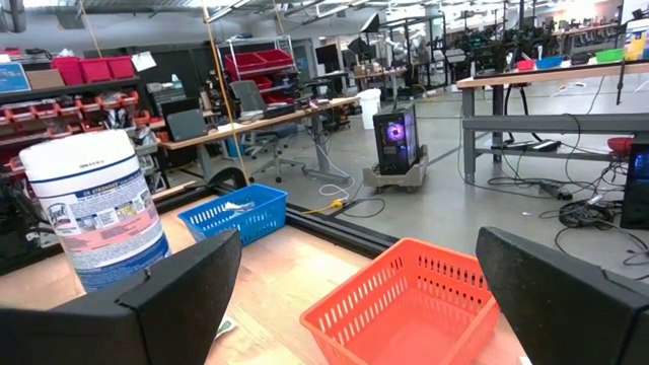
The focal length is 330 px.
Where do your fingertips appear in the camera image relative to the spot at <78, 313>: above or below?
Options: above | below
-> above
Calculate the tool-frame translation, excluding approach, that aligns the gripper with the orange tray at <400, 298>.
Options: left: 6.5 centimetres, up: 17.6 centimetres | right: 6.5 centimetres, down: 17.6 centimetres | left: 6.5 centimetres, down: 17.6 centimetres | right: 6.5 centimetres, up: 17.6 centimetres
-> right: 6.5 centimetres, down: 17.6 centimetres
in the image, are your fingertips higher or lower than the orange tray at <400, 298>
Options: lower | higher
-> higher
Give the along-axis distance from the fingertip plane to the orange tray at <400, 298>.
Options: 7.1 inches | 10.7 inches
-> 7.1 inches
